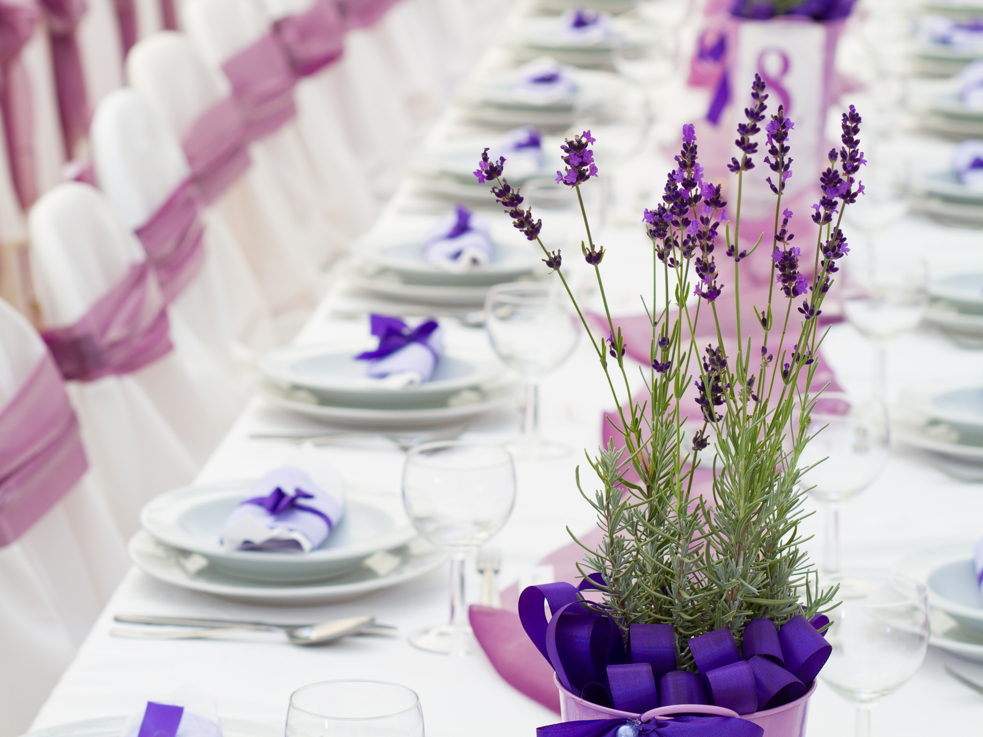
**Question:** Figure out the length of the stacked white plate seen at (280, 572).
**Answer:** Around 0.27 m

**Question:** Need depth of the silver spoon seen at (291, 631) from the camera.
**Answer:** Around 1.66 m

**Question:** With the gripper opened to 0.04 m, will the wine glass seen at (458, 519) fit between the fingers?
**Answer:** No

